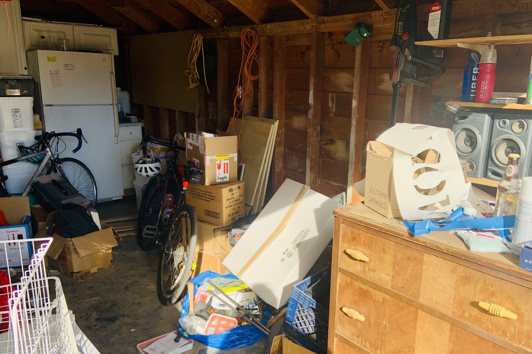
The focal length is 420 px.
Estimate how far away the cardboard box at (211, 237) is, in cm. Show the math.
Edge pixels: (195, 247), (232, 247)
Physical span ≈ 28.8 cm
Span in the image = 232 − 195 = 37 px
Depth = focal length × physical span ÷ span in the image = 420 × 28.8 ÷ 37 = 326.9 cm
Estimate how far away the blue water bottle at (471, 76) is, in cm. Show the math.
Edge pixels: (473, 51), (468, 101)
Physical span ≈ 24.5 cm
Span in the image = √((473 − 468)² + (101 − 51)²) = 50 px
Depth = focal length × physical span ÷ span in the image = 420 × 24.5 ÷ 50 = 205.8 cm
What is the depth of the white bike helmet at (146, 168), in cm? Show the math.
Edge pixels: (134, 165), (161, 165)
Physical span ≈ 28.4 cm
Span in the image = 161 − 134 = 27 px
Depth = focal length × physical span ÷ span in the image = 420 × 28.4 ÷ 27 = 441.8 cm
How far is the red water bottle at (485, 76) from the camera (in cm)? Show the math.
Edge pixels: (490, 43), (482, 102)
Physical span ≈ 28.0 cm
Span in the image = √((490 − 482)² + (102 − 43)²) = 60 px
Depth = focal length × physical span ÷ span in the image = 420 × 28.0 ÷ 60 = 196.0 cm
